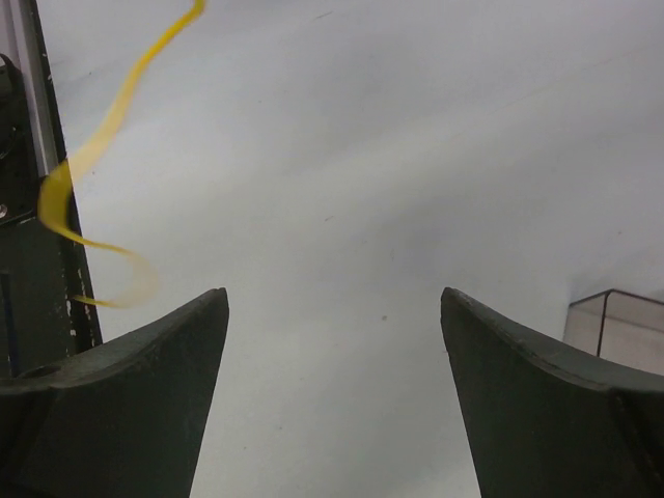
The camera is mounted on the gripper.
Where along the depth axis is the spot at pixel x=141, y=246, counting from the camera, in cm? 39.2 cm
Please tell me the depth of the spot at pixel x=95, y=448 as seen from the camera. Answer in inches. 2.7 in
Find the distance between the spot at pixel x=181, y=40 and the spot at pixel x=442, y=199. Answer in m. 0.346 m
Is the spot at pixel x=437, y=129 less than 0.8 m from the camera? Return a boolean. True
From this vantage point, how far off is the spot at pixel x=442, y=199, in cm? 37.3 cm
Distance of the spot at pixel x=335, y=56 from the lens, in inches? 16.9 in
